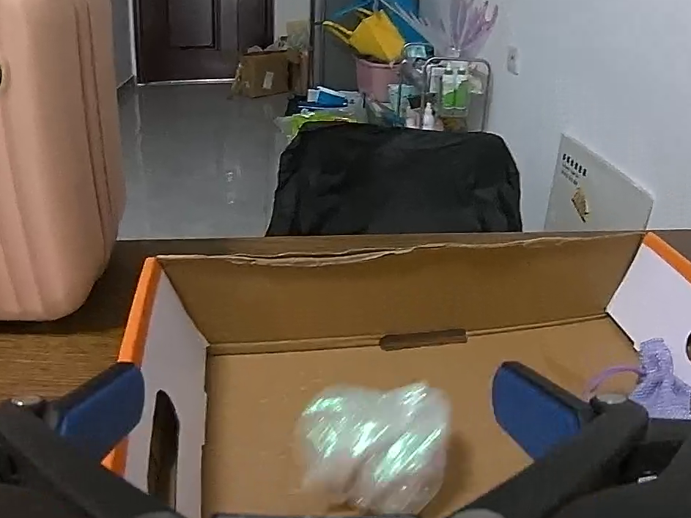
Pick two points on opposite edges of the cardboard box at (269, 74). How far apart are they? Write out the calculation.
True size ≈ 39.7 cm
Endpoints: (236, 74), (289, 74)
Size in the image = 289 − 236 = 53 px
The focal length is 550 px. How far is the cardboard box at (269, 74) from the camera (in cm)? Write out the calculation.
Depth = focal length × true size ÷ size in the image = 550 × 39.7 ÷ 53 = 412.0 cm
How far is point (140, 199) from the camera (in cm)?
243.0
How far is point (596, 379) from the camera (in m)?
0.31
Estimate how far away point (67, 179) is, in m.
0.30
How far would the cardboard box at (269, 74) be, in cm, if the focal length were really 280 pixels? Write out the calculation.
Depth = focal length × true size ÷ size in the image = 280 × 39.7 ÷ 53 = 209.7 cm
